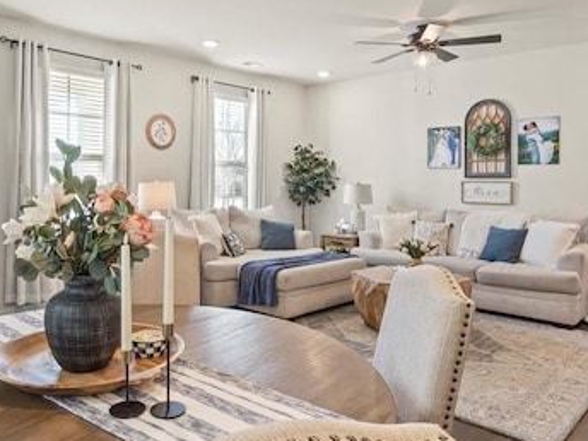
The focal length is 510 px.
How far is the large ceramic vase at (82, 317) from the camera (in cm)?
121.8
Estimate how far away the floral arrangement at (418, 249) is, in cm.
420.5
